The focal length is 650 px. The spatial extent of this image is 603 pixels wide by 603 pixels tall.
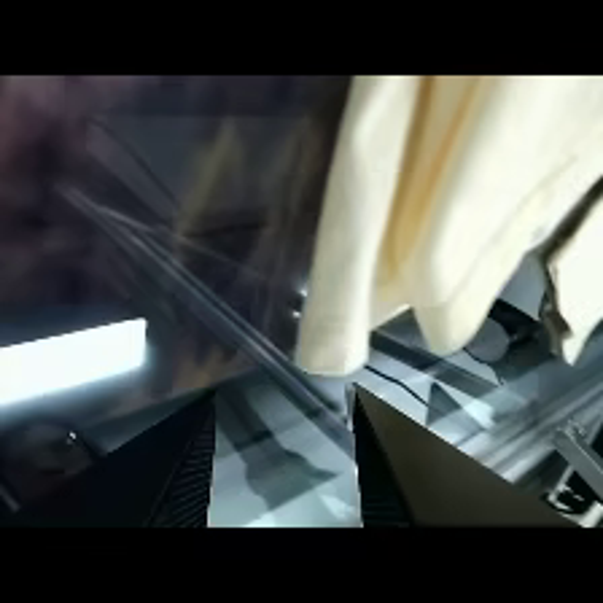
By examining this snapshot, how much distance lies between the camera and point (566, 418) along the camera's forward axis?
0.59m

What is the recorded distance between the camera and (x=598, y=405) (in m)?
0.64

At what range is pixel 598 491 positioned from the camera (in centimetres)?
53.0

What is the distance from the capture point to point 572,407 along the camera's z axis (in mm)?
610

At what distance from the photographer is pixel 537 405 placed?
554 millimetres
